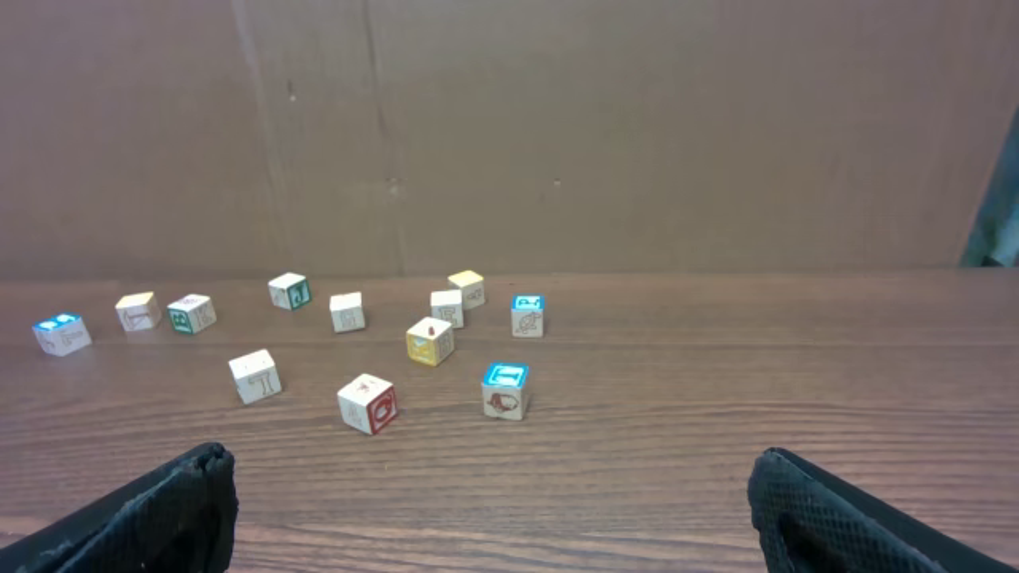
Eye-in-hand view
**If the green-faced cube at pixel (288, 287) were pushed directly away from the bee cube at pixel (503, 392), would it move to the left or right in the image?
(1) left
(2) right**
1

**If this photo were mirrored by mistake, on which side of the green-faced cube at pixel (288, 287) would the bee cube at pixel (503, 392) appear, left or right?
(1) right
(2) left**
2

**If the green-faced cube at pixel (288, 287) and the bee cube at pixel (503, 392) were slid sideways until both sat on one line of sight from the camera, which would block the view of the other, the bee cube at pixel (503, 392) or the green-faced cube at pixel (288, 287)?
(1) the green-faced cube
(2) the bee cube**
2

